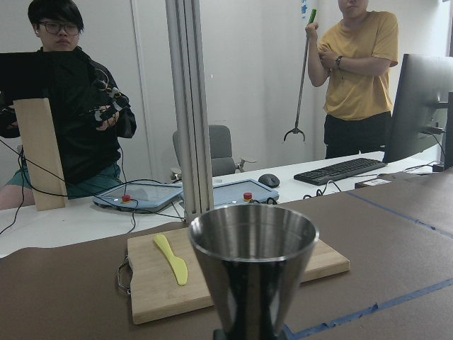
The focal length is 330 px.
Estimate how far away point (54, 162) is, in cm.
117.7
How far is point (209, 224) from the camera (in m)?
0.230
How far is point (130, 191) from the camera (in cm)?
123.7
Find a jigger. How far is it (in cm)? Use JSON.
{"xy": [263, 273], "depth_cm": 18.1}
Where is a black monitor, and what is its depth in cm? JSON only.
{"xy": [425, 84], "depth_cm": 100.9}
